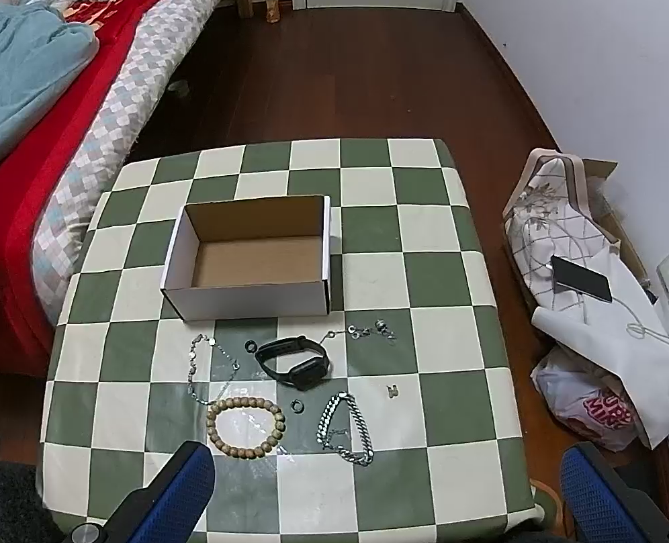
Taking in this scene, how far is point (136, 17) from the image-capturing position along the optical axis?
3.305ft

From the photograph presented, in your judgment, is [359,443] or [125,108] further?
[125,108]

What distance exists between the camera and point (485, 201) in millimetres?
1184

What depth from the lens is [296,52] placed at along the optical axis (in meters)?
1.75

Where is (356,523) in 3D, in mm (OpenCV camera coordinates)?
(15, 239, 343)

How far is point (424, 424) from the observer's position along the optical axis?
1.300ft

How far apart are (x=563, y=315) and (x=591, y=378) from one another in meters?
0.15

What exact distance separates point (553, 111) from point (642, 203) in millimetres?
569

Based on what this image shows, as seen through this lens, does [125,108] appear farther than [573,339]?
Yes

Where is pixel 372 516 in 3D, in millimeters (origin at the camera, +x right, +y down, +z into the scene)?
(31, 233, 346)

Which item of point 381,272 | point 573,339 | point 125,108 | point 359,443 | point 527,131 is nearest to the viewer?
point 359,443

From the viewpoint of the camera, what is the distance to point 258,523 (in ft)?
1.13

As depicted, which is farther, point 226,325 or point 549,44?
point 549,44

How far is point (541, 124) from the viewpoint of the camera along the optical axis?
131.7 centimetres

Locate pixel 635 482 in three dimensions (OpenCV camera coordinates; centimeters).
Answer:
(68.8, 47.1, 67.4)

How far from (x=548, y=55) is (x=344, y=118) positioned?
30.61 inches

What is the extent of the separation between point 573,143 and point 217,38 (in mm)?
1800

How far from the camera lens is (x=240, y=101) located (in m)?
1.51

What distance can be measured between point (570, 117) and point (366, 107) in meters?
0.72

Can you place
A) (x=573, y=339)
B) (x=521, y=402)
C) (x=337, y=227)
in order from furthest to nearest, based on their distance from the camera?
(x=521, y=402) → (x=573, y=339) → (x=337, y=227)

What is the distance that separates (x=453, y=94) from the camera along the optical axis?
152.2 cm

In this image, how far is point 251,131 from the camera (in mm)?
1391

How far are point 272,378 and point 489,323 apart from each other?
0.841ft
